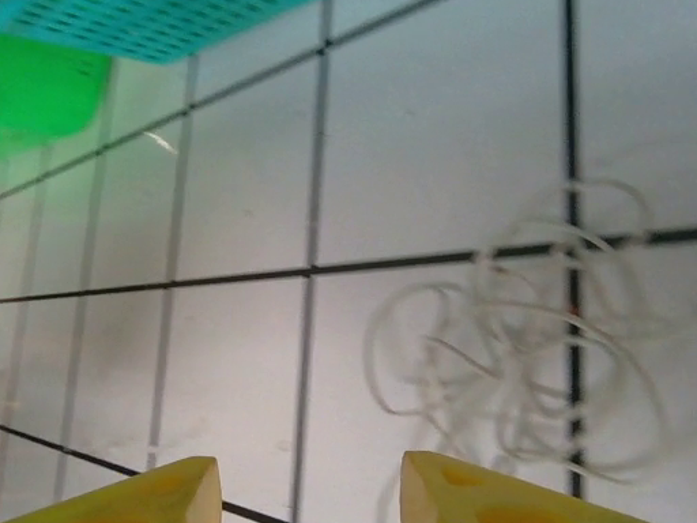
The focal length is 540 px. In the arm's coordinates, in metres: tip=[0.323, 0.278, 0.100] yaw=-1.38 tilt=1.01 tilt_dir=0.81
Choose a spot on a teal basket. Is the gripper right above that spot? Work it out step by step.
Teal basket: at (155, 7)
Spot straight below the gripper: (512, 465)
Offset right in the picture ≈ -0.108 m
Offset up in the picture ≈ 0.194 m
Picture right, in the arm's axes = (cos(yaw), sin(yaw)) = (cos(-1.38), sin(-1.38)) = (0.190, -0.982)
Picture up, in the arm's axes = (-sin(yaw), cos(yaw)) = (0.982, 0.190)
Move = offset right × picture right + offset up × picture up = -0.108 × (0.190, -0.982) + 0.194 × (0.982, 0.190) = (0.170, 0.143) m
Target = tip + move = (0.323, 0.278) + (0.170, 0.143) = (0.493, 0.421) m
Length of the move = √(0.170² + 0.143²) = 0.222 m
Lined up (within 0.02 m)? 0.222 ≥ 0.02, so no
